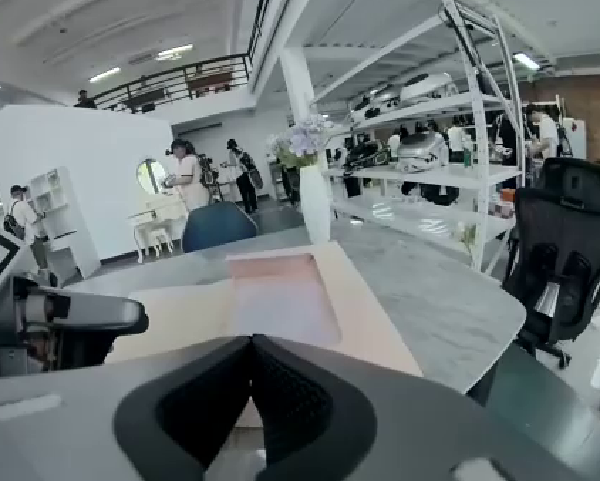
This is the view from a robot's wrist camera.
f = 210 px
Between the surface at column 314, row 64 and the folder at column 282, row 298, what's closest to the camera?
Options: the surface at column 314, row 64 | the folder at column 282, row 298
Answer: the folder at column 282, row 298
Let me know the depth of the surface at column 175, row 104.
Options: 8.48 metres | 13.01 metres | 5.52 metres | 3.60 metres
Answer: 3.60 metres
How far is the surface at column 263, row 246 from where the picture was taken?
Options: 1.06 metres | 1.68 metres | 0.67 metres | 0.42 metres
Answer: 0.67 metres
